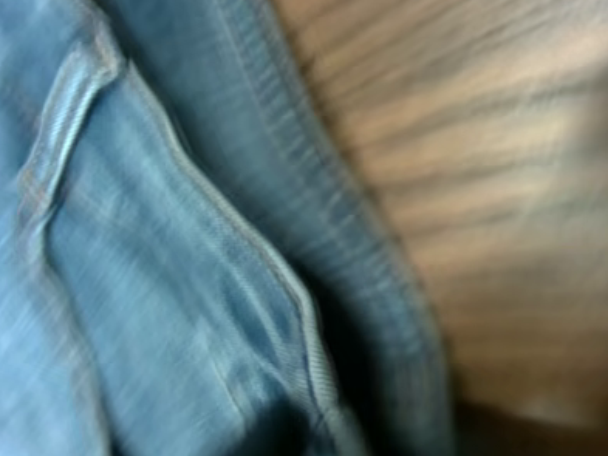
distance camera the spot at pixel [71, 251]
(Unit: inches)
6.2 in

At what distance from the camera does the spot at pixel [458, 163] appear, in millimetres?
84 mm

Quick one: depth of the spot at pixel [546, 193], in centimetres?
7.6 cm

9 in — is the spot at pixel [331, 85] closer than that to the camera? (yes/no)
yes

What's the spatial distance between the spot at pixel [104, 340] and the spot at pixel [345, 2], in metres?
0.121 m

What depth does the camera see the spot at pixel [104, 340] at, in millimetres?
157 mm

